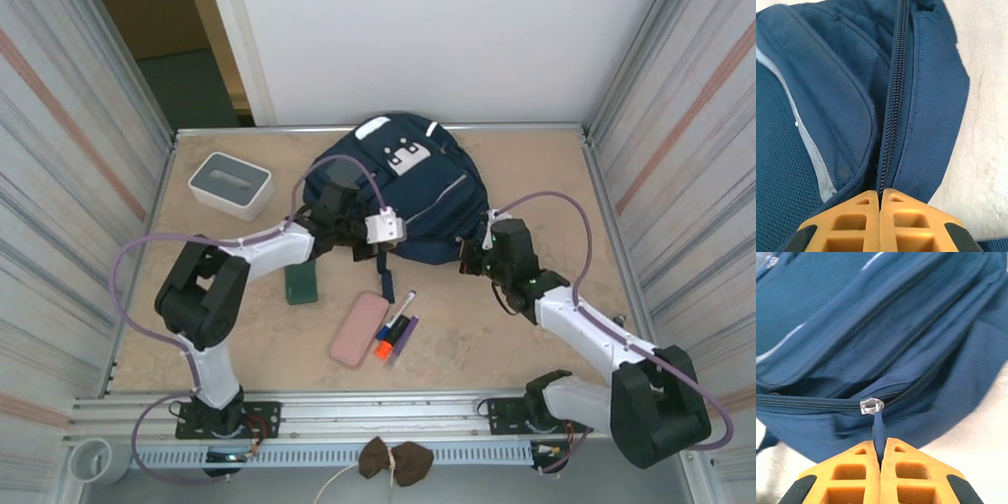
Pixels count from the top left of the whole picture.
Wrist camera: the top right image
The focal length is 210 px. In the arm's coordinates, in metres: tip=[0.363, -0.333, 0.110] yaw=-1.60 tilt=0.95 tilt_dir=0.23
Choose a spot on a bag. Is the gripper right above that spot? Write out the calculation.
Bag: at (790, 131)
Where the gripper would land: (892, 203)
Offset right in the picture: about -0.077 m
Offset up in the picture: about 0.052 m
Picture right, in the arm's axes = (cos(yaw), sin(yaw)) = (cos(-1.60), sin(-1.60)) = (-0.029, -1.000)
Picture up, in the arm's axes = (-sin(yaw), cos(yaw)) = (1.000, -0.029)
Move = offset right * picture right + offset up * picture up = -0.077 * (-0.029, -1.000) + 0.052 * (1.000, -0.029) = (0.054, 0.075) m
Goal = tip + move = (0.363, -0.333) + (0.054, 0.075) = (0.417, -0.258) m
Distance to move = sqrt(0.054^2 + 0.075^2) = 0.092 m
Lined up (within 0.02 m)? 0.092 >= 0.02, so no
